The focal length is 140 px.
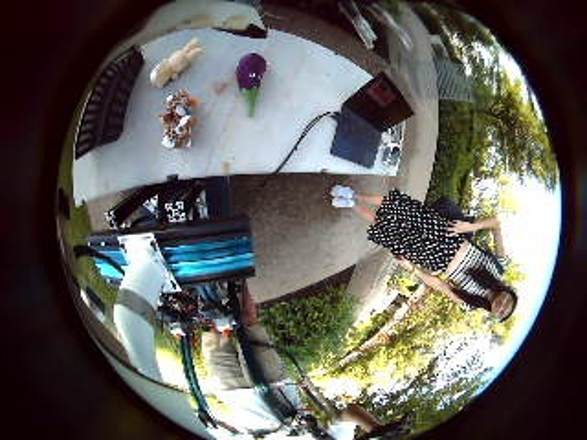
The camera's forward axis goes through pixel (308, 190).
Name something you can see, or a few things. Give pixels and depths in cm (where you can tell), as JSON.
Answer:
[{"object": "open laptop", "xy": [367, 125], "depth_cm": 64.9}, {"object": "basket", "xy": [107, 101]}, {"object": "table", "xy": [303, 92], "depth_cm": 44.4}]

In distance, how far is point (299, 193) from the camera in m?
1.162

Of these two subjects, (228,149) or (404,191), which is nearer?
(228,149)

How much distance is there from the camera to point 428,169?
2722 millimetres

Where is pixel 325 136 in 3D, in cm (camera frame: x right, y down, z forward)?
(7.8, -28.7, 56.6)

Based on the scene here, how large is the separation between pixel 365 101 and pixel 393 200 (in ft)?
2.237

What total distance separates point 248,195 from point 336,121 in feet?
2.459

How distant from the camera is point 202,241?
25.4 centimetres

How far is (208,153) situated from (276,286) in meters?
1.506

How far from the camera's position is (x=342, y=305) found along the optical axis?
1574 mm

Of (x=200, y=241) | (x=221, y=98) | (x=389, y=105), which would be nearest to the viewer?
(x=200, y=241)

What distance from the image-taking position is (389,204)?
899mm

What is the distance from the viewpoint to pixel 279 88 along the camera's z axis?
0.399 meters

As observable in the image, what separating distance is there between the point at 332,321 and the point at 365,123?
2028mm

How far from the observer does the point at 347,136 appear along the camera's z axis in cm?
60.8

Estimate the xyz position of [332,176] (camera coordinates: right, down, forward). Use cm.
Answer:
(23.9, -23.8, 129.1)

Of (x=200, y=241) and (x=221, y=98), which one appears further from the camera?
(x=221, y=98)

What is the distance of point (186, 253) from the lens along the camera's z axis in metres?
0.239
